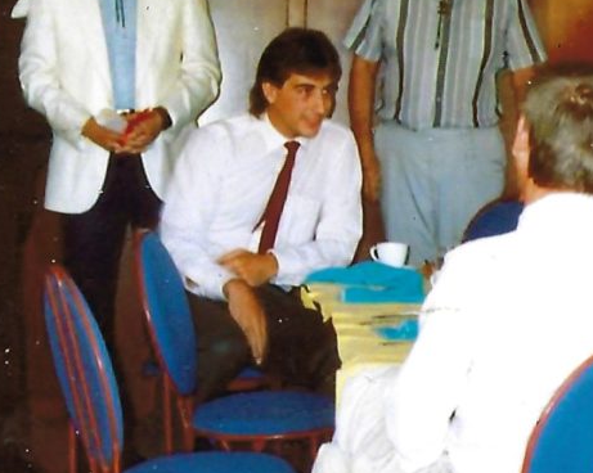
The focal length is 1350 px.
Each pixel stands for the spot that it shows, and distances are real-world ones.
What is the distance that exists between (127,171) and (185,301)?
862 mm

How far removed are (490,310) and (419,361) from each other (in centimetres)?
13

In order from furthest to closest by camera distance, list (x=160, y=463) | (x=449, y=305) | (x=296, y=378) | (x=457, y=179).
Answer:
1. (x=457, y=179)
2. (x=296, y=378)
3. (x=160, y=463)
4. (x=449, y=305)

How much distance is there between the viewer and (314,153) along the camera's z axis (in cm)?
372

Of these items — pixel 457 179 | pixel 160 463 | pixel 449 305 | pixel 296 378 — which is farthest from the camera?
pixel 457 179

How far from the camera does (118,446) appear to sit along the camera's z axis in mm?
2492

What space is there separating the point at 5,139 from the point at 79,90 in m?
0.26

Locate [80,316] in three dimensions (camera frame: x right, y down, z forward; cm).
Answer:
(-38, 14, 241)

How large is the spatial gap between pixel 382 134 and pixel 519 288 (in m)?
2.68

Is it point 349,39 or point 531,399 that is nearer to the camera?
point 531,399

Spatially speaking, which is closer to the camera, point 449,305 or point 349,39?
point 449,305

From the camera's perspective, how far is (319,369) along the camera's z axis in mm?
3539

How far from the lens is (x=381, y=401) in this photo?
2416 millimetres

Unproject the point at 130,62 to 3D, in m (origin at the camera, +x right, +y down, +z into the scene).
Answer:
(-0.49, -0.52, 4.03)

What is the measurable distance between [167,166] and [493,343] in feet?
6.98

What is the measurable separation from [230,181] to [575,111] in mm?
1634

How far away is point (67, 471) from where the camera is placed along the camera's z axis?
436 cm

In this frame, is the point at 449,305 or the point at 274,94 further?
the point at 274,94

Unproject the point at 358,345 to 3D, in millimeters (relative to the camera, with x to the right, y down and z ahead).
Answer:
(117, 205, 2560)

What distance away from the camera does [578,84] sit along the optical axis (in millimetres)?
2195

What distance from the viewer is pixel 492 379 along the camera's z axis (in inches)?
80.0

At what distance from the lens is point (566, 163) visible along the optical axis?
2.13m

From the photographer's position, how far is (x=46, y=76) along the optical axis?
3929 mm
